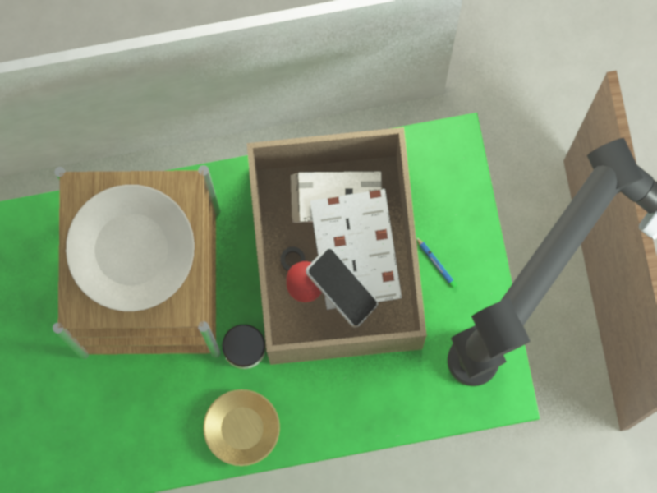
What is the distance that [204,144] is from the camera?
5264 millimetres

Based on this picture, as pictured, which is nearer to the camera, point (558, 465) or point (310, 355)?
point (310, 355)

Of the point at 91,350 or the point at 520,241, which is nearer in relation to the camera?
the point at 91,350

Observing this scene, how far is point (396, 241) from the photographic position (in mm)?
4446

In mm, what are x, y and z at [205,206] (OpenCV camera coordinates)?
(-229, -74, 4178)

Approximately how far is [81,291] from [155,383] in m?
0.443

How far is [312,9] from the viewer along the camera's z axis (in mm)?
4374

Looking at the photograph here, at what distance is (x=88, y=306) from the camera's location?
4013mm

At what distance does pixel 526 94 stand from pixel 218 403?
1308 mm

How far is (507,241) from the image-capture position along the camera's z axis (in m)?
5.222

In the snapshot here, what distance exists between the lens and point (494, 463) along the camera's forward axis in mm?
5139

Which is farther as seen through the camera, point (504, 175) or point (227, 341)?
point (504, 175)

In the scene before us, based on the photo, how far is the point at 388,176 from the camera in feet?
14.657

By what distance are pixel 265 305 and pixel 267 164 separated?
1.146ft

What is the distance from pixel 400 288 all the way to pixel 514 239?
850 millimetres

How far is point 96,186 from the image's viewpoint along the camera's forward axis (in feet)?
13.283

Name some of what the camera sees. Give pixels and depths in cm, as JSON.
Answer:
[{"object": "plate", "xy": [130, 247], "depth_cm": 402.6}, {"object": "phone", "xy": [342, 287], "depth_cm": 424.1}]

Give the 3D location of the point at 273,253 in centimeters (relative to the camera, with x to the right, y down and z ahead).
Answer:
(-10.8, 1.4, 444.3)
